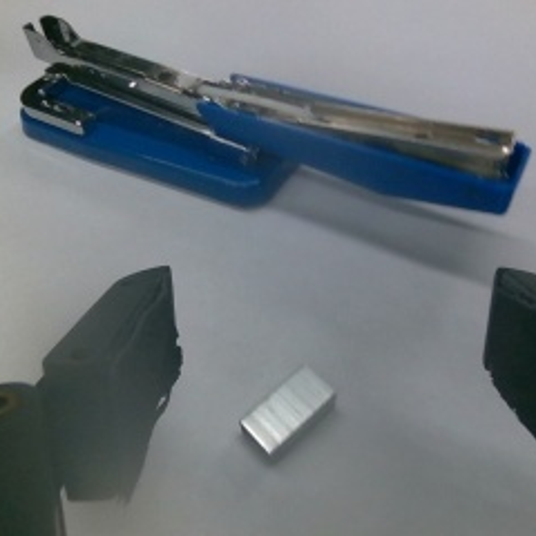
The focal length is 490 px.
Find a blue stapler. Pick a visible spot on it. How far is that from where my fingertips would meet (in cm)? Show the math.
Where the fingertips would meet: pixel (325, 304), depth ≈ 11.2 cm
Blue stapler: pixel (219, 137), depth ≈ 18.5 cm
Ahead = object depth - fingertip depth = 18.5 - 11.2 = 7.3 cm
Right of the fingertips ≈ -3.4 cm
Down from the fingertips ≈ -5.8 cm
Total distance = sqrt(ahead^2 + right^2 + down^2) = sqrt(7.3^2 + (-3.4)^2 + (-5.8)^2) = 9.9 cm
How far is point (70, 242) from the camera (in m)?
0.181
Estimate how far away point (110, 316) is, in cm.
8.0
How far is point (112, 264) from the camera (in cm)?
17.3
